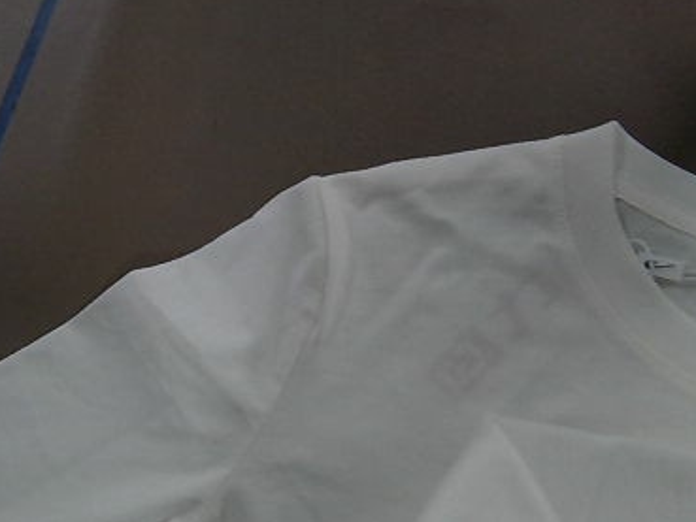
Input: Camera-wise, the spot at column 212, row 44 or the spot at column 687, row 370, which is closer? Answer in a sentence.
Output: The spot at column 687, row 370 sits closer.
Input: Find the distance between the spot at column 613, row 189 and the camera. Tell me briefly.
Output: 387 millimeters from the camera.
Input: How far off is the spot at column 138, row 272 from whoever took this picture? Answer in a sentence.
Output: It's roughly 417 millimeters from the lens.
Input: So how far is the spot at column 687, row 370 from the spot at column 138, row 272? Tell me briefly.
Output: approx 246 millimeters
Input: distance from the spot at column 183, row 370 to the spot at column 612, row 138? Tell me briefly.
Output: About 216 millimeters.
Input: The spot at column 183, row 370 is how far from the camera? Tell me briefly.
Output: Approximately 398 millimeters.
